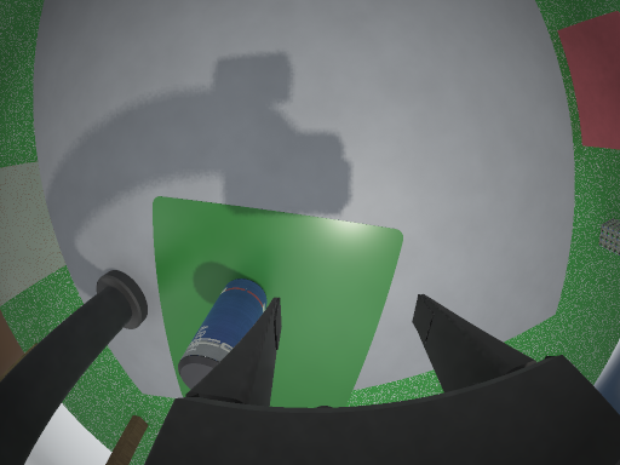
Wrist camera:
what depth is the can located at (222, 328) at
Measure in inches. 7.4 inches
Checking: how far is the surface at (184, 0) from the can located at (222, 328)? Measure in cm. 36.0 centimetres
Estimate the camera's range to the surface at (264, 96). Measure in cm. 22.3 centimetres
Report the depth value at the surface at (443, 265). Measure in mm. 272 millimetres
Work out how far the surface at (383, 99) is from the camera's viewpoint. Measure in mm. 222 millimetres
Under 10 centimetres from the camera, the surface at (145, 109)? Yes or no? No
